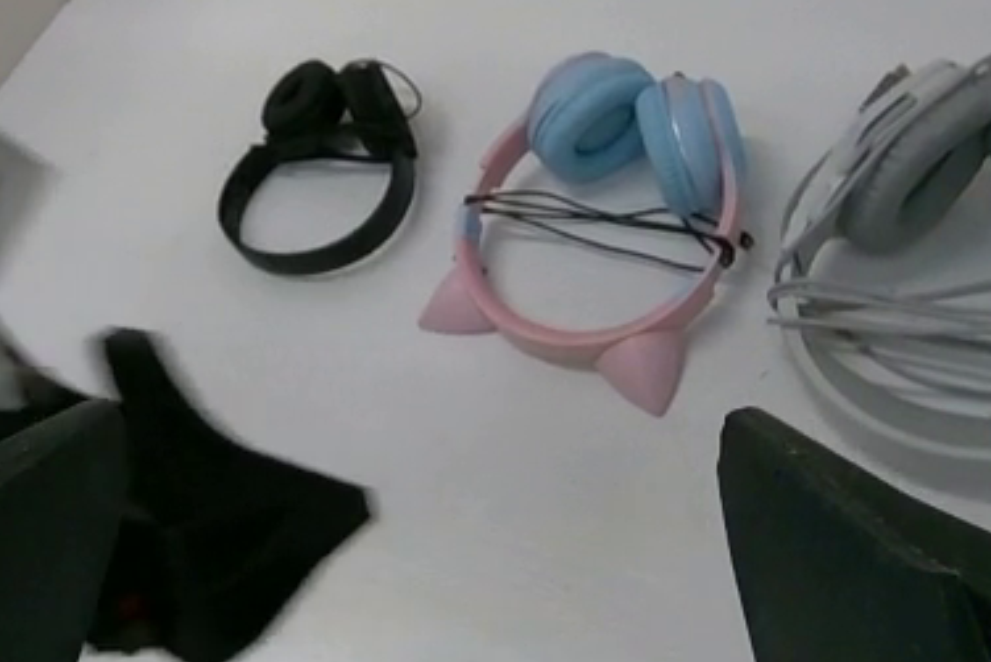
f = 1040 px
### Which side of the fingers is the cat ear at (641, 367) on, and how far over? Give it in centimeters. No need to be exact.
Looks like 11 centimeters to the right.

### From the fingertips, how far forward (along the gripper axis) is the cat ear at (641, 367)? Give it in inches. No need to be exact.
Estimated 10 inches.

